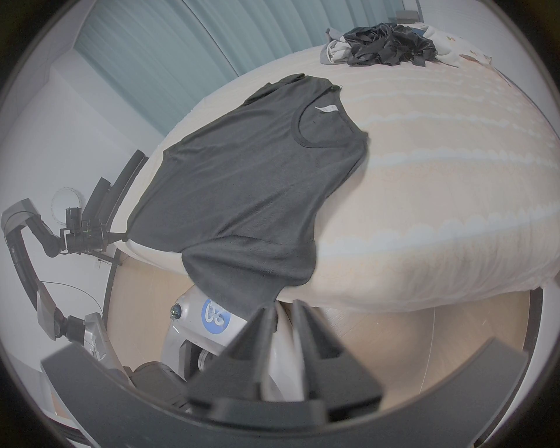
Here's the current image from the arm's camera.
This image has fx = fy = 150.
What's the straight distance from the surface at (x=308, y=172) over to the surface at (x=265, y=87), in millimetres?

roughly 378 millimetres

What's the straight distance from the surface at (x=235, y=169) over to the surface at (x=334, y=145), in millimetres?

roughly 137 millimetres

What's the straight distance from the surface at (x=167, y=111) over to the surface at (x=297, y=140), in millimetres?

roughly 2551 millimetres

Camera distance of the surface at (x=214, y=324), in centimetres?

roughly 29.2 centimetres

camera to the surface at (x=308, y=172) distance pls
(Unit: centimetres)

roughly 14.8 centimetres

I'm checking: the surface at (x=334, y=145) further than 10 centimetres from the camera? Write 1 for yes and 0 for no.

1

